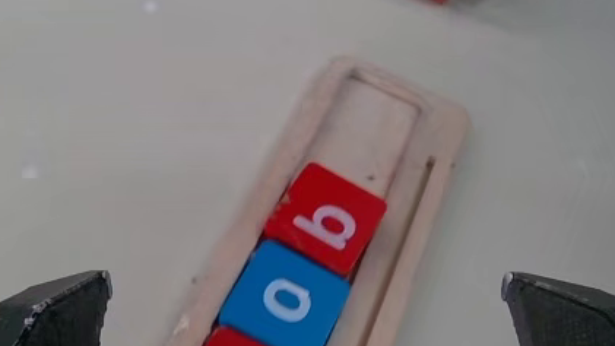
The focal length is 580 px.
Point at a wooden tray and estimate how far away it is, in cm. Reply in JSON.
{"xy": [377, 130], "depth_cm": 21.6}
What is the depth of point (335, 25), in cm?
24.2
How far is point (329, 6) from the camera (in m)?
0.25
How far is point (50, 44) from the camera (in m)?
0.21
